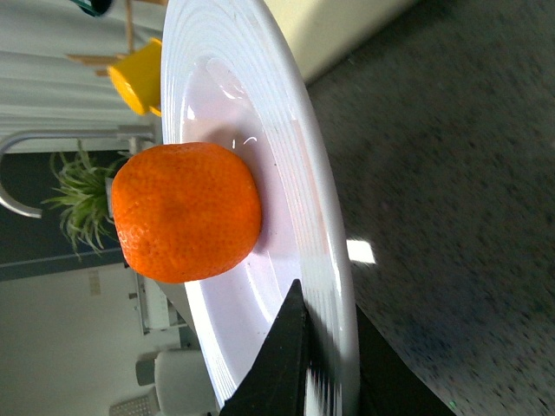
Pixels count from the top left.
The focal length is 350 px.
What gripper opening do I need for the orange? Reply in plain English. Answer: In reality, the orange is 6.0 centimeters wide.
